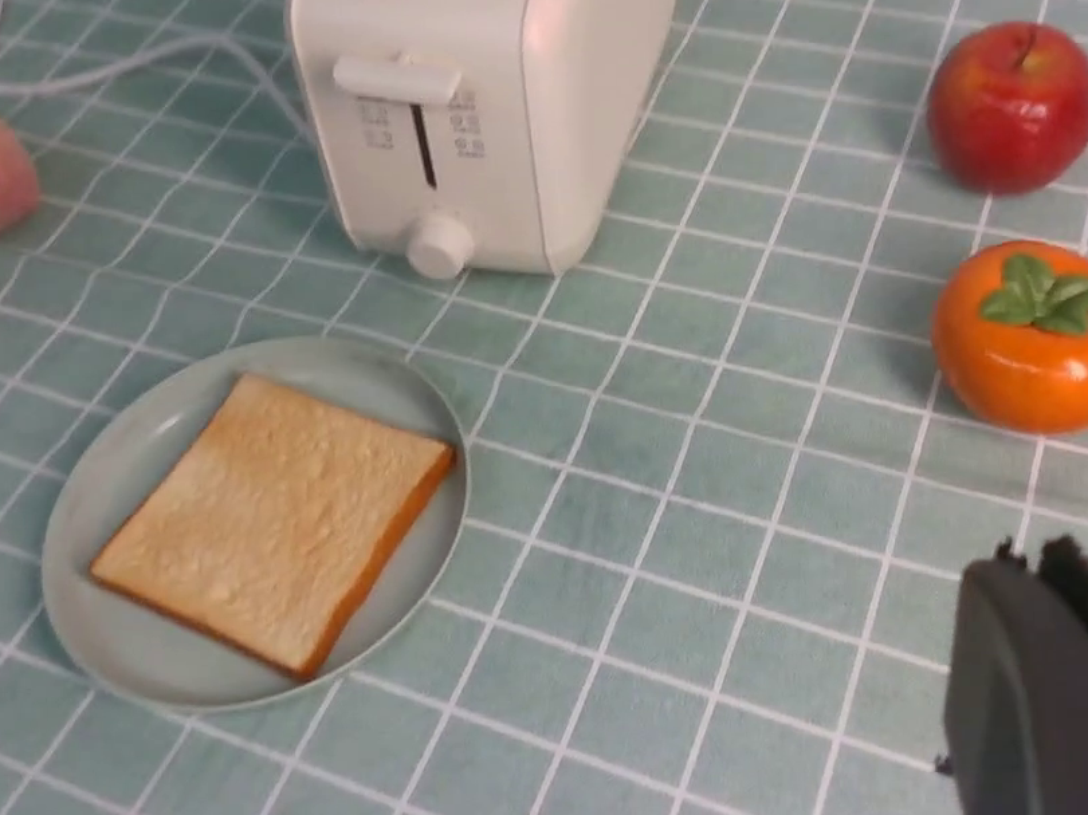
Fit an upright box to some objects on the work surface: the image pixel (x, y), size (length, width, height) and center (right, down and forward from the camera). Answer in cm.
- gray plate: [138, 654], [18.7, 17.0, 1.7], [-12.6, 4.4, 54.4] cm

